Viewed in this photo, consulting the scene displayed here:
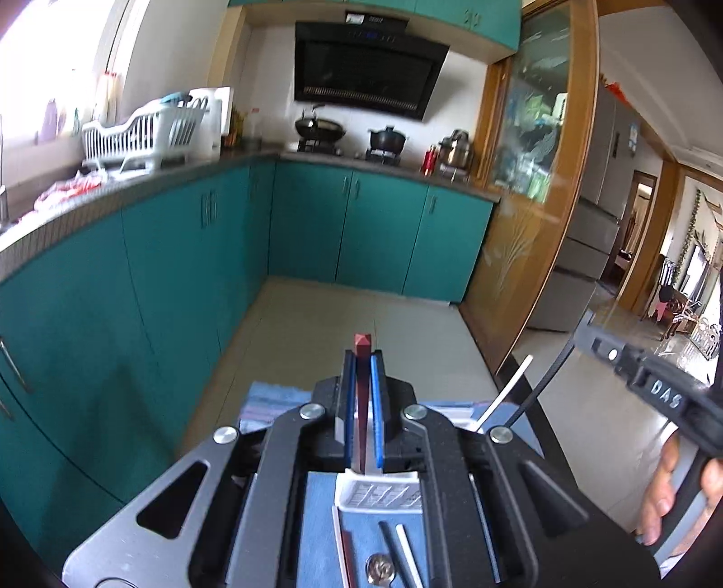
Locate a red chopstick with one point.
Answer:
[362,389]

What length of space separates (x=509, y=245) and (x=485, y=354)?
2.058 ft

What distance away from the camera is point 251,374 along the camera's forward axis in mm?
1057

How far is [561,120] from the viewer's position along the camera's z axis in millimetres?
901

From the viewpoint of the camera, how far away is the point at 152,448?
498mm

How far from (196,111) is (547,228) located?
57.11 inches

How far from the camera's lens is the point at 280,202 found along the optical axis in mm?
1492

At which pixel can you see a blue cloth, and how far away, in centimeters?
(321, 519), 26.7 centimeters

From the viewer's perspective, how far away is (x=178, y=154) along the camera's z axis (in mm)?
635

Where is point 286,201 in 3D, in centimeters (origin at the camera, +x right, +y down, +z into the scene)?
(-43.0, -48.5, 149.3)

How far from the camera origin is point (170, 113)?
48.7 centimetres

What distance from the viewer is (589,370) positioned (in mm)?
1452

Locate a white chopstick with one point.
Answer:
(406, 546)

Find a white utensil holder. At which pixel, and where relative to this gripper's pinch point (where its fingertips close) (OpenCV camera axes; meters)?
(380,492), offset (0.020, 0.182, 0.103)

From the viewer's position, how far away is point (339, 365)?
4.008 ft

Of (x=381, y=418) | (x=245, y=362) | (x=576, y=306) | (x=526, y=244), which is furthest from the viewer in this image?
(x=576, y=306)

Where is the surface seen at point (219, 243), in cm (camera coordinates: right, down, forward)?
(-51.5, -15.8, 90.8)

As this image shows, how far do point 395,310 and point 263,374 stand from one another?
0.909 metres

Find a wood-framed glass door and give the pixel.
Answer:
(533, 181)

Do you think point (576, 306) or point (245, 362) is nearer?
point (245, 362)

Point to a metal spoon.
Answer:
(380,567)

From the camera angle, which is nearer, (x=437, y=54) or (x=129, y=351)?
(x=129, y=351)

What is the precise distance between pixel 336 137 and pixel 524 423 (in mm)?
1692
